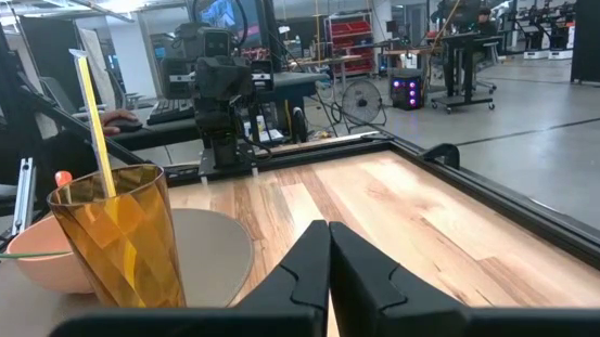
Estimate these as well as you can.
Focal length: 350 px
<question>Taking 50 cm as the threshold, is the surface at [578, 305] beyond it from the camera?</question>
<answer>No.</answer>
